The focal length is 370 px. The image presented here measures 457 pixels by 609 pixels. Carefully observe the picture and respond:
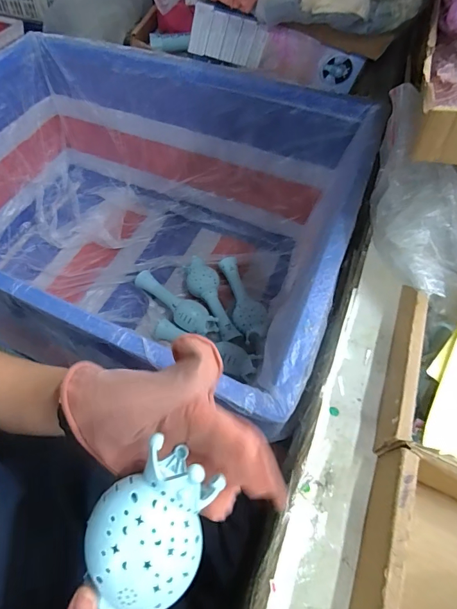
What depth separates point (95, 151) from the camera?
972 mm

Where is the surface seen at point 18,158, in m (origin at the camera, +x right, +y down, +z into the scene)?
(-0.551, -0.383, 0.833)

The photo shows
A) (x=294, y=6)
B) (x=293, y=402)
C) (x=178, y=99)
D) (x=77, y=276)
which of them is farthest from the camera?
(x=77, y=276)

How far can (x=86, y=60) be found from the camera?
74.7 cm

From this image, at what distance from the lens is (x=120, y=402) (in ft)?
0.872

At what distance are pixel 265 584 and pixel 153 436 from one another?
16.7cm

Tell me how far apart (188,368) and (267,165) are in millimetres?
685

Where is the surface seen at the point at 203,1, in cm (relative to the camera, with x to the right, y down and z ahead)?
(-5.6, -56.9, 64.9)

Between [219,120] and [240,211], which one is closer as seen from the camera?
[219,120]

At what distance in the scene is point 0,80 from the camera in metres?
0.700

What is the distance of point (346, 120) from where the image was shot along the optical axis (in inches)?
28.22

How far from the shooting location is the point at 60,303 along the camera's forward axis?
40.7cm

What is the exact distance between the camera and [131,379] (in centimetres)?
27.0

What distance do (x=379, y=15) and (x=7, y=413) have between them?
74.0 cm

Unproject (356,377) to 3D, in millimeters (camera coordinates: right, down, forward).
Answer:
(128, 75, 441)

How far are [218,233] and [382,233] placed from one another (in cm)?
60.3

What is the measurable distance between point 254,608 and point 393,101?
1.866 ft

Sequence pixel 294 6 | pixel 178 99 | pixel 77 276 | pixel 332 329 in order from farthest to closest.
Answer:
pixel 77 276, pixel 178 99, pixel 294 6, pixel 332 329

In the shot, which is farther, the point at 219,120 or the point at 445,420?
the point at 219,120

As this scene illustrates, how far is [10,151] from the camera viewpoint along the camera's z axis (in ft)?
2.631

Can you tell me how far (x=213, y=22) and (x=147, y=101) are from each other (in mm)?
213

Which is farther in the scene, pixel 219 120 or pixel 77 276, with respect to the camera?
pixel 77 276

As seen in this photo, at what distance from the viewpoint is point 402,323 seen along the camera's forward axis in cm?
47.5
